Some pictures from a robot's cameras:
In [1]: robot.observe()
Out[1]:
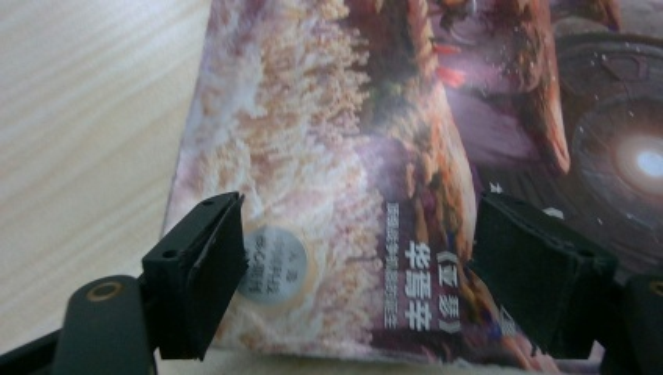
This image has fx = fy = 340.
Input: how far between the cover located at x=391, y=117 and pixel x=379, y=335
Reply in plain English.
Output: Roughly 6.4 cm in a straight line.
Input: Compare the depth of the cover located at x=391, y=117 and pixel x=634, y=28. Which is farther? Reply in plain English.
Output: Looks like pixel x=634, y=28.
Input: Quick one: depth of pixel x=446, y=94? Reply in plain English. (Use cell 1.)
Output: It's 12.3 cm away.
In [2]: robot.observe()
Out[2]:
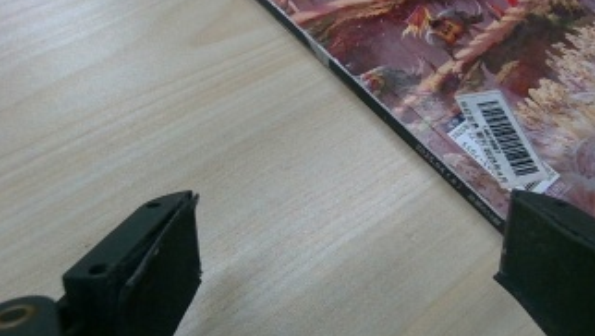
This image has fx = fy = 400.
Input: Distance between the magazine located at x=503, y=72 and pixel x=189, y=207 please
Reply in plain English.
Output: The distance is about 13.3 cm.
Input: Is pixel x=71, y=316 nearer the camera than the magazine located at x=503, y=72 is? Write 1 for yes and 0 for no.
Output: 1
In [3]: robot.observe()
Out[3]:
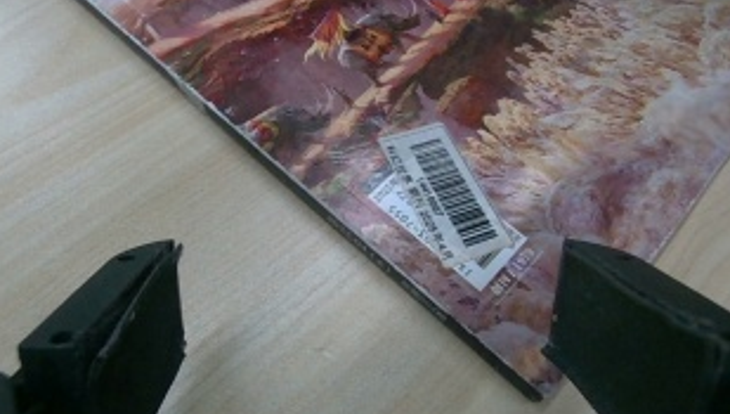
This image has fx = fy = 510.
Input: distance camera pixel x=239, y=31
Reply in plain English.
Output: Maybe 15.4 cm.
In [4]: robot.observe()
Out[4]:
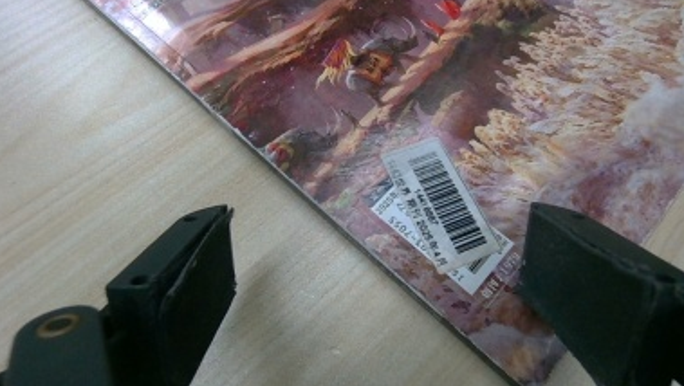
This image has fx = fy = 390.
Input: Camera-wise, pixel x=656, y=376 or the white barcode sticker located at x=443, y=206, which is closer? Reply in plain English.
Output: Pixel x=656, y=376, I think.
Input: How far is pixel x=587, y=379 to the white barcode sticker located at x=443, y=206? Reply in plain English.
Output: ~5.7 cm
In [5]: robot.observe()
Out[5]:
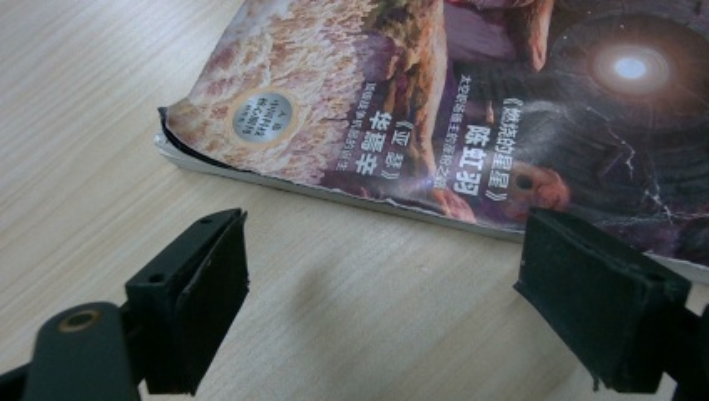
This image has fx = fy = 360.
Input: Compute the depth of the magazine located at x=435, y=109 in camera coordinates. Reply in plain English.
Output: Approximately 12.8 cm.
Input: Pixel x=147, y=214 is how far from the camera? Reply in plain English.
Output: 14.6 cm.
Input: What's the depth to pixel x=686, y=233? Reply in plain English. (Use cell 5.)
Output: That's 9.7 cm.
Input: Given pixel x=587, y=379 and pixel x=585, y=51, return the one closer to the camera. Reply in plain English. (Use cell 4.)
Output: Pixel x=587, y=379 is in front.
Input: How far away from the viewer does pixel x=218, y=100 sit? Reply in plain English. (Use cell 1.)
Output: About 13.3 cm from the camera.
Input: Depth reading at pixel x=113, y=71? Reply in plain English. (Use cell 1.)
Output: It's about 14.0 cm away.
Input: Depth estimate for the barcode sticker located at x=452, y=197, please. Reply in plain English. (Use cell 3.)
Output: It's about 13.3 cm away.
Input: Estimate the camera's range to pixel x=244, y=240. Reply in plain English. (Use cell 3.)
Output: It's about 12.9 cm away.
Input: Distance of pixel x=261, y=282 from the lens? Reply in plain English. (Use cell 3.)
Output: It's roughly 12.3 cm from the lens.
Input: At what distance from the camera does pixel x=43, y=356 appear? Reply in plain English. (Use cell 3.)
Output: Close to 5.7 cm.
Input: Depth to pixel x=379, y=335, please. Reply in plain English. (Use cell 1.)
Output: Maybe 8.7 cm.
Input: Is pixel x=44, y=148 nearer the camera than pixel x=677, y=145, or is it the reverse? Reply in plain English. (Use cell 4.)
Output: Pixel x=677, y=145 is nearer the lens.
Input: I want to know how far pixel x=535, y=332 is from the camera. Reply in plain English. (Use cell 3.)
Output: 11.7 cm.
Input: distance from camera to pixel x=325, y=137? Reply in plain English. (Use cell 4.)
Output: Depth: 12.4 cm.
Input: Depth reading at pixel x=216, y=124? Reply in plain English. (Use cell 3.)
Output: Estimated at 14.6 cm.
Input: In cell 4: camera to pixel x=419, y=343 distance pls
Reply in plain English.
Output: That's 10.3 cm.
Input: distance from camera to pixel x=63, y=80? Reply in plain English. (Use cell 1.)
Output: The camera is 13.9 cm from pixel x=63, y=80.
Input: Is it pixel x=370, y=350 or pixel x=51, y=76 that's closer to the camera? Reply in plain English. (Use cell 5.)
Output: Pixel x=370, y=350 sits closer.
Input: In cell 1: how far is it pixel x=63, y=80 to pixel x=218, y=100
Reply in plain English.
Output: About 6.8 cm apart.
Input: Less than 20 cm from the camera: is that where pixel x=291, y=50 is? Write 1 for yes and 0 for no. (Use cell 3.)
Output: 1
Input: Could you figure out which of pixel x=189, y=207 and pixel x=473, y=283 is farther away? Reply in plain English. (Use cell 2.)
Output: Pixel x=473, y=283, I'd say.
